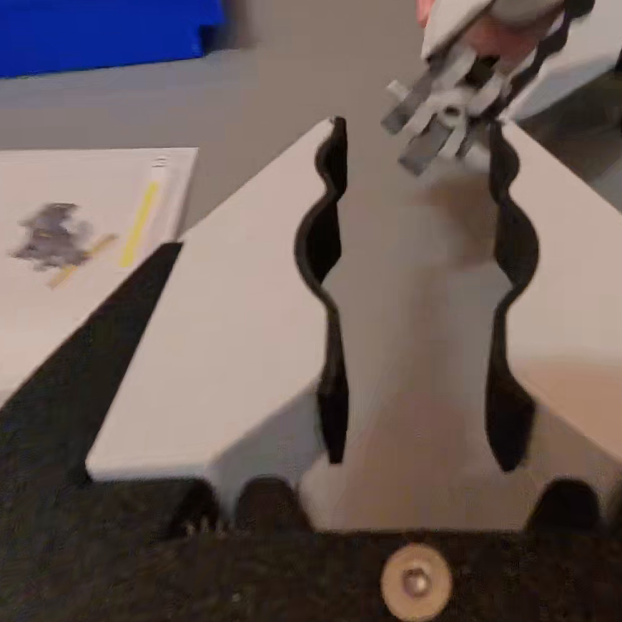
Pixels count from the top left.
the instruction booklet at <31, 259> distance from lens:
287 millimetres
point <94, 206> distance from lens:
305 millimetres
point <310, 266> distance from lens:
96 millimetres
point <318, 580> distance from lens:
57 millimetres
point <353, 508> distance from lens:
226 millimetres
